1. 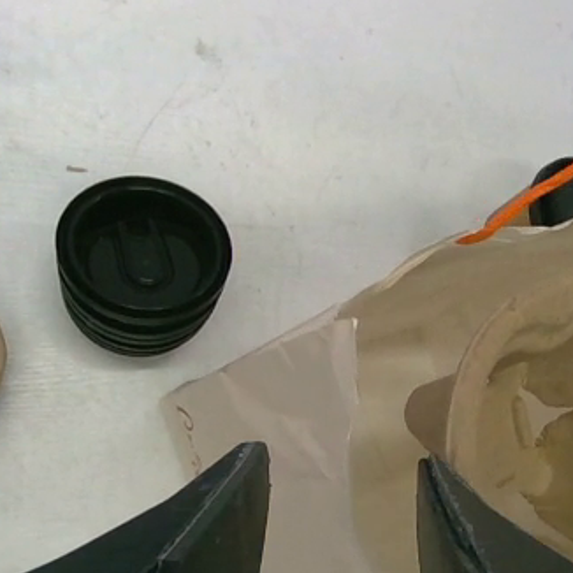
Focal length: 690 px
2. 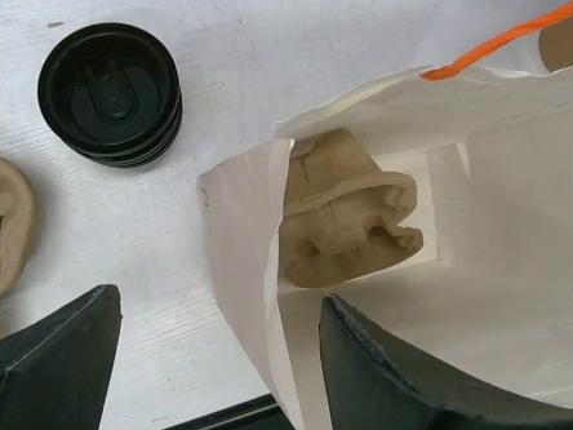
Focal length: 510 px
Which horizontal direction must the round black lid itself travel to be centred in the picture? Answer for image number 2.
right
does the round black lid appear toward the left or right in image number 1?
left
